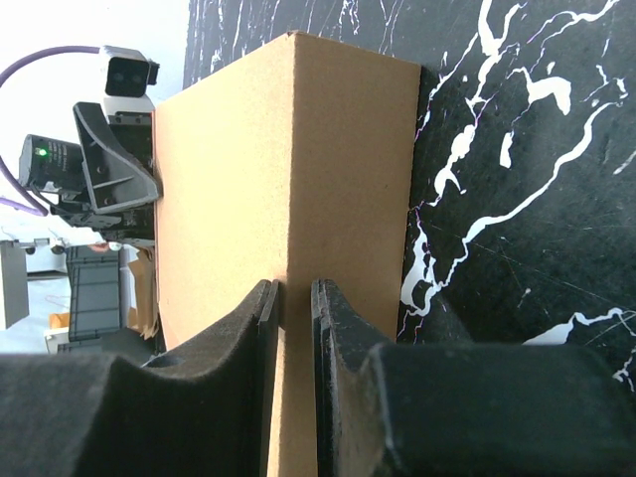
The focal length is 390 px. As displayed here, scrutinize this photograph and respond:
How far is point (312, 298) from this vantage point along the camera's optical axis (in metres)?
0.132

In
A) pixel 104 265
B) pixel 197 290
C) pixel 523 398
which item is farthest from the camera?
pixel 104 265

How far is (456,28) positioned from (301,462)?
0.184 meters

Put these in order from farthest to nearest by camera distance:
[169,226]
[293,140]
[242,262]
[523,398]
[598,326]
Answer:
[169,226], [242,262], [293,140], [598,326], [523,398]

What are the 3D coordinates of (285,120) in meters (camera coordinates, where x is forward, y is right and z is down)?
(0.135, -0.011, -0.042)

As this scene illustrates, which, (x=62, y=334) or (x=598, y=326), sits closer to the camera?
(x=598, y=326)

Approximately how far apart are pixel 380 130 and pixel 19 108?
2.856 feet

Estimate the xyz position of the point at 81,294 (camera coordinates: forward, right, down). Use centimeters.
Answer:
(250.4, -153.0, 33.9)

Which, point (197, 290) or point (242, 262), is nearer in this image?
point (242, 262)

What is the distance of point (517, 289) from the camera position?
0.125 metres

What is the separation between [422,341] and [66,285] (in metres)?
3.022

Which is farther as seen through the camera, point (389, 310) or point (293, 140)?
point (389, 310)

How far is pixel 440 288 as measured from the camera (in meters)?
0.156

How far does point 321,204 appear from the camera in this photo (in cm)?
14.4

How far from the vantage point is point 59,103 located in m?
0.759

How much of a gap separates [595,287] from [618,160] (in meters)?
0.033

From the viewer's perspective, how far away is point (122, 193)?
1.137 feet

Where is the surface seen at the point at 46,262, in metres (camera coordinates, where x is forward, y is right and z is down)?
(2.638, -1.858, 0.141)

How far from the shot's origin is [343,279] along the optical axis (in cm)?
15.8

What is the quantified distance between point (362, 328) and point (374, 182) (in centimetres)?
7.9

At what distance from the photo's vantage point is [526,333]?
0.403 ft

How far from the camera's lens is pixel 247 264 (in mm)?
171

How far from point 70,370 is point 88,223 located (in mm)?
546
